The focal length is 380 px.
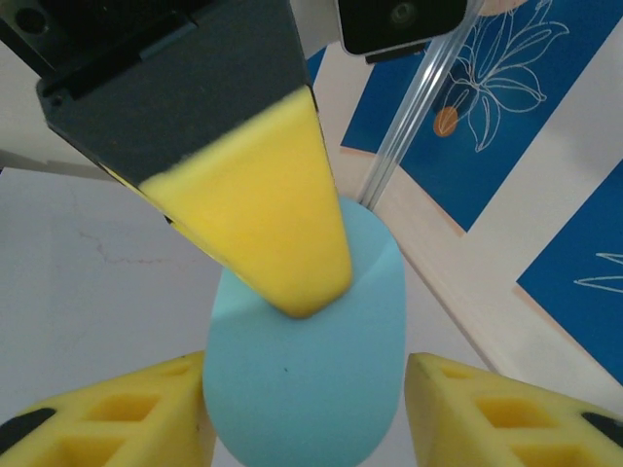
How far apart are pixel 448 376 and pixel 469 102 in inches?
29.18

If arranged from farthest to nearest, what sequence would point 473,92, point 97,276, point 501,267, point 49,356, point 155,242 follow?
point 473,92 → point 501,267 → point 155,242 → point 97,276 → point 49,356

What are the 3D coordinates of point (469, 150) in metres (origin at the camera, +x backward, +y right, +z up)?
(-0.701, 0.298, 0.151)

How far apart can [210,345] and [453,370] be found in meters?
0.050

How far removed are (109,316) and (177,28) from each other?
438 mm

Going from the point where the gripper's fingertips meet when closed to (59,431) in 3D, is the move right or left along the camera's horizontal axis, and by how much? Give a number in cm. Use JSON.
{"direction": "left", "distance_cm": 4.0}

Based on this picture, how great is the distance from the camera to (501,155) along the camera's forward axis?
643 millimetres

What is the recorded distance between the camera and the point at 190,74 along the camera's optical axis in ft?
0.214

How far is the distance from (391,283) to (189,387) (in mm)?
45

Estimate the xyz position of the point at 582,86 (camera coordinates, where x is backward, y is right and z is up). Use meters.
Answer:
(-0.543, 0.395, 0.210)

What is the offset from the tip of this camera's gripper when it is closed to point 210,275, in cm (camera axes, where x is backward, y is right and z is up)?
(-45.3, -14.2, -2.9)

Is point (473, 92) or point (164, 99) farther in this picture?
point (473, 92)

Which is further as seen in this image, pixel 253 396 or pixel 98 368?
pixel 98 368

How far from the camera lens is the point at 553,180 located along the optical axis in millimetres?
563

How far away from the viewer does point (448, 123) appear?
752 millimetres

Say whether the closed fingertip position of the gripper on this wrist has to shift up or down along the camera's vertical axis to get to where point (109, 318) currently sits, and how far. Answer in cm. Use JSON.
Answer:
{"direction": "down", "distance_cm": 6.5}

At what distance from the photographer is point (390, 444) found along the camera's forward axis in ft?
1.412

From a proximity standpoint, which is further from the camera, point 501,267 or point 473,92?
point 473,92

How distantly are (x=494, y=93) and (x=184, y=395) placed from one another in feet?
2.447

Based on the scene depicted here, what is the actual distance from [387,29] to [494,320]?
602 mm

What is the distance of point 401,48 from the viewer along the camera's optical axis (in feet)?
0.464

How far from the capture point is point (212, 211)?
0.063 meters

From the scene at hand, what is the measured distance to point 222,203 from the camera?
63 millimetres

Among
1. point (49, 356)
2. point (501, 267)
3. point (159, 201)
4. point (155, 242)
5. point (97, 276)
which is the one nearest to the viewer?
point (159, 201)

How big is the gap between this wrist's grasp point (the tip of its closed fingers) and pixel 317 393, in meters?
0.023

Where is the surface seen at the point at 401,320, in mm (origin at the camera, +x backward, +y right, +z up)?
(-77, 19, -18)

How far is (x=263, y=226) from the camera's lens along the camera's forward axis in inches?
2.59
